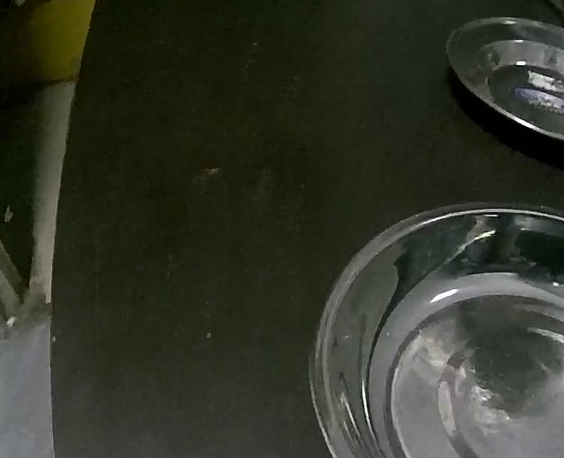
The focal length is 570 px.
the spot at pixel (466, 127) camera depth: 33.3 cm.
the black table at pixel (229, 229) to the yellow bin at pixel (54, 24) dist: 157.0 cm.
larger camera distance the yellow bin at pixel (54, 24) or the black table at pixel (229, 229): The yellow bin.
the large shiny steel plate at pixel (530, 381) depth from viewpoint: 18.7 cm.
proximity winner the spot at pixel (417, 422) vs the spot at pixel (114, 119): The spot at pixel (417, 422).
